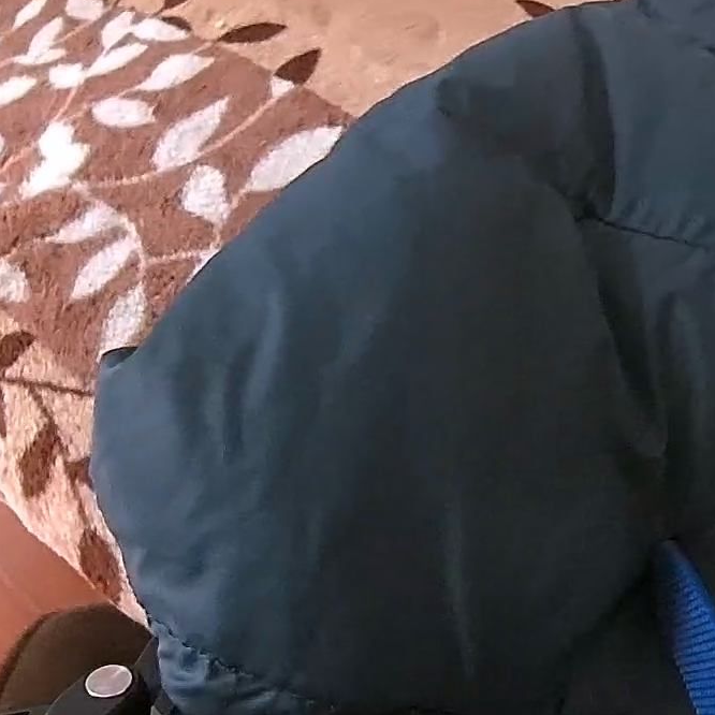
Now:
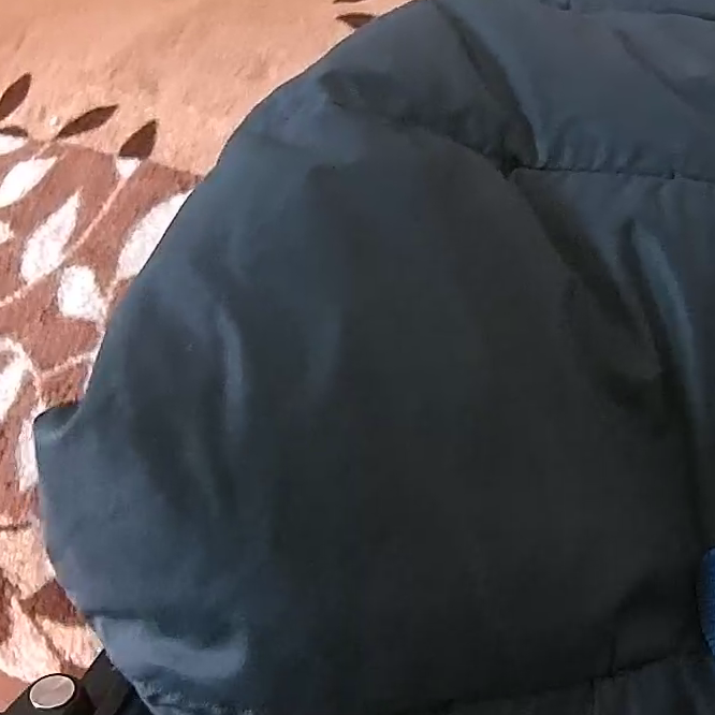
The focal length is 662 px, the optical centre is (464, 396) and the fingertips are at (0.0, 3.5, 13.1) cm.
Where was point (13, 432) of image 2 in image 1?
[105, 304]
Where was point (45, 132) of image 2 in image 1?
[209, 32]
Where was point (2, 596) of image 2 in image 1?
[49, 452]
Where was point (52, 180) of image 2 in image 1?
[204, 79]
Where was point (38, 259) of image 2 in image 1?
[173, 149]
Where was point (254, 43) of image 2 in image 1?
[432, 4]
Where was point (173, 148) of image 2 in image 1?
[329, 81]
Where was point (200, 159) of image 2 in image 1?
[352, 99]
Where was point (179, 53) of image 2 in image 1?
out of view
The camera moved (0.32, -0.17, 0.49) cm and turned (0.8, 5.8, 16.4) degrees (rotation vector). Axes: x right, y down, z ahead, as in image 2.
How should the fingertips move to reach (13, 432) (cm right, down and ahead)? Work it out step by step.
Match in image 1: (105, 304)
Lens distortion: too large to triangulate
Estimated depth: about 16.0 cm
Right of the camera: about -13.2 cm
Down from the camera: about 1.0 cm
From the fingertips = (right, down, depth) - fingertips = (-13.2, 1.0, 16.0) - (0.0, 3.5, 13.1) = (-13.2, -2.5, 2.9) cm
Would the fingertips close on that exact spot? no
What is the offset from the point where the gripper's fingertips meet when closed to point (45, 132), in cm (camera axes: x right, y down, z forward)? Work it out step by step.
Match in image 1: (209, 32)
Lens distortion: too large to triangulate
Estimated depth: about 21.1 cm
Right of the camera: about -16.8 cm
Down from the camera: about -10.6 cm
From the fingertips = (right, down, depth) - fingertips = (-16.8, -10.6, 21.1) - (0.0, 3.5, 13.1) = (-16.8, -14.1, 8.0) cm
Would the fingertips close on that exact spot? no
